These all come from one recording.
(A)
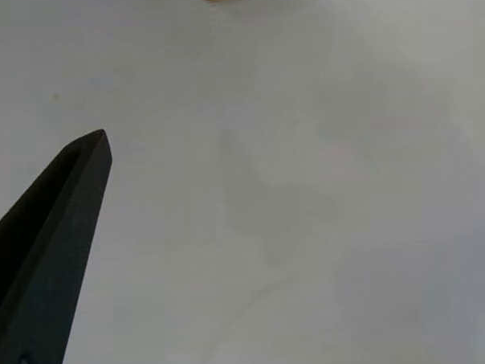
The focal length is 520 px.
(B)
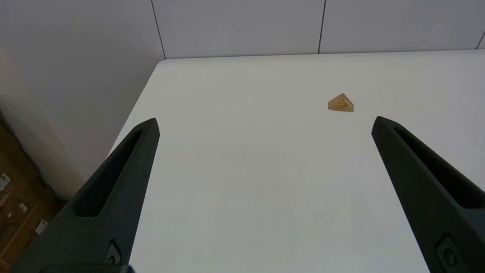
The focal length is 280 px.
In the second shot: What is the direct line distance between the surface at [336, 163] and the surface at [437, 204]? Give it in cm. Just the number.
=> 37.1
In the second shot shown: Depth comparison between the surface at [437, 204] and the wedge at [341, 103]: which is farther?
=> wedge at [341, 103]
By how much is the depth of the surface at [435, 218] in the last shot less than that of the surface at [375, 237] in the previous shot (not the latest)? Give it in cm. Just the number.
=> 21.4
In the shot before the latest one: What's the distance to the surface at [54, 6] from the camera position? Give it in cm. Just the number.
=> 19.3
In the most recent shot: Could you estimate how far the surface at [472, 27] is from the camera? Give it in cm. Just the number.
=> 66.8
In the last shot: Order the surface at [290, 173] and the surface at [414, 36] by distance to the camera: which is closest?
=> surface at [290, 173]
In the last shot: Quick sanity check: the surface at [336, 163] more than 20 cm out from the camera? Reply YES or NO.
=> YES
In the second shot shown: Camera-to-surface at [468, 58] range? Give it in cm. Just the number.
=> 68.5
